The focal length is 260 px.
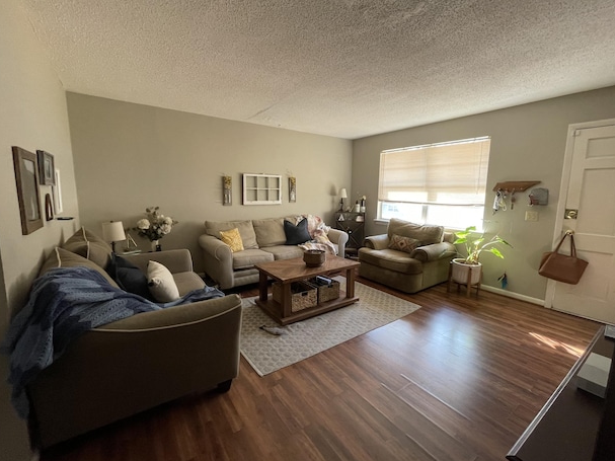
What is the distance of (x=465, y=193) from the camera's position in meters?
3.79

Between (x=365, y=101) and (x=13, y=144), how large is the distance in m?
3.03

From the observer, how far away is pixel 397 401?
1.70m

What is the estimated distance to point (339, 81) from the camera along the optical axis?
2.52 metres

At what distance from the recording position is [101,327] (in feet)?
4.04

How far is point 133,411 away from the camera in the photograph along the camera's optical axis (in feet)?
4.64

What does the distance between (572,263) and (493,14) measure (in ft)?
8.95

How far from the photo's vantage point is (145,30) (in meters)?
1.74

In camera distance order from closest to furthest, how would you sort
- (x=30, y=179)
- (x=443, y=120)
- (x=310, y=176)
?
(x=30, y=179)
(x=443, y=120)
(x=310, y=176)

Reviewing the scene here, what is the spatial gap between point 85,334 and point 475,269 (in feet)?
12.6

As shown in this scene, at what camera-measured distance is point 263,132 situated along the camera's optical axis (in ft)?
14.2

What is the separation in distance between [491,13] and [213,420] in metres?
2.93

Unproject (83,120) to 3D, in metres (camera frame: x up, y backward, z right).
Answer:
(1.30, -2.99, -2.63)

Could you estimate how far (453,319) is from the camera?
278 cm

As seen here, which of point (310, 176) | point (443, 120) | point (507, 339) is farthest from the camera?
point (310, 176)

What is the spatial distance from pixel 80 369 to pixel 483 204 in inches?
171

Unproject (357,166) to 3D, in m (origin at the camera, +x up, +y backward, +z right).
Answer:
(1.36, -5.46, 1.05)

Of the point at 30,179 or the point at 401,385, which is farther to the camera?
the point at 401,385

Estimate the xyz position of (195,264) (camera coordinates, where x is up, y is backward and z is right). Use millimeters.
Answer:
(-520, -3928, -1715)

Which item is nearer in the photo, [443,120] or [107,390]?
[107,390]

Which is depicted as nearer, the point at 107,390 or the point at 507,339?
the point at 107,390

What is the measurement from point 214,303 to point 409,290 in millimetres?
2668

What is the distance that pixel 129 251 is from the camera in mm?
3274
